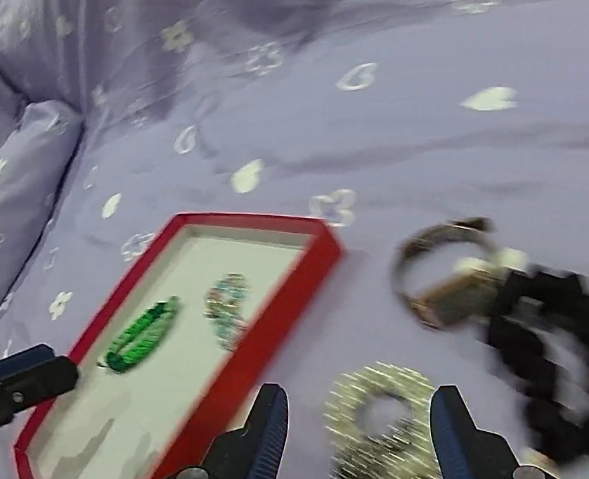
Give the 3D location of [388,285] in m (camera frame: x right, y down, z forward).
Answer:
(0.052, 0.026, 0.237)

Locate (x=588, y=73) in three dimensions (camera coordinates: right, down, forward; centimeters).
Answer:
(20.4, -12.7, 24.2)

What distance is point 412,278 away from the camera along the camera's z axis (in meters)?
0.23

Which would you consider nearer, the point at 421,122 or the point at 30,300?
the point at 421,122

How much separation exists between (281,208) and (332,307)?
13.0 centimetres

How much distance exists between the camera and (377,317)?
227 mm

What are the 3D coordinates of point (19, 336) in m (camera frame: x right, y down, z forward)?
(-0.389, 0.121, 0.504)

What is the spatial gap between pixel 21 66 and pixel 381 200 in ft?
2.73

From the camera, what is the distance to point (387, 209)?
0.28 m

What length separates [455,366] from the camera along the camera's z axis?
18.2 cm

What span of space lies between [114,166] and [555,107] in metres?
0.58

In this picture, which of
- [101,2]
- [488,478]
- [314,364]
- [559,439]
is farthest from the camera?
[101,2]

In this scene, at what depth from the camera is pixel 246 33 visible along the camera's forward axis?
0.48 m

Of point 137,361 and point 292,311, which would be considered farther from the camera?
point 137,361

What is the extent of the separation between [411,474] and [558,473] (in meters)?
0.06

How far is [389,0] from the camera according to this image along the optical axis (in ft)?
1.27

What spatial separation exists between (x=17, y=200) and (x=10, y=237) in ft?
0.21

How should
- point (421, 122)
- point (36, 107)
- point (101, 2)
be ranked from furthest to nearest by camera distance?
point (36, 107) → point (101, 2) → point (421, 122)

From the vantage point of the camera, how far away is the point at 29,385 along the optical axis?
17.2cm

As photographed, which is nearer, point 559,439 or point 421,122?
point 559,439

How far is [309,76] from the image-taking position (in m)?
0.43

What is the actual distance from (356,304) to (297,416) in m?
0.07

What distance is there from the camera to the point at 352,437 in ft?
0.58
